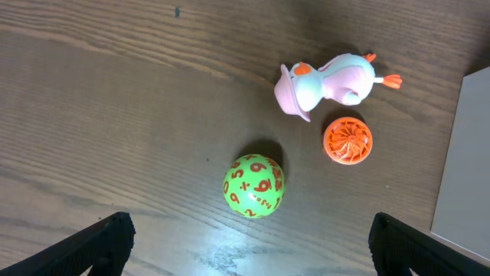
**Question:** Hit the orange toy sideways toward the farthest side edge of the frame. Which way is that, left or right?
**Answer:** left

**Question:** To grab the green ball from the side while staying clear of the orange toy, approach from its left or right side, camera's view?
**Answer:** left

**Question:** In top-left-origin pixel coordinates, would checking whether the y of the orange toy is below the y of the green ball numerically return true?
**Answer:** yes

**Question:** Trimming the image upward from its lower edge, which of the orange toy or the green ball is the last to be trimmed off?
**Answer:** the orange toy

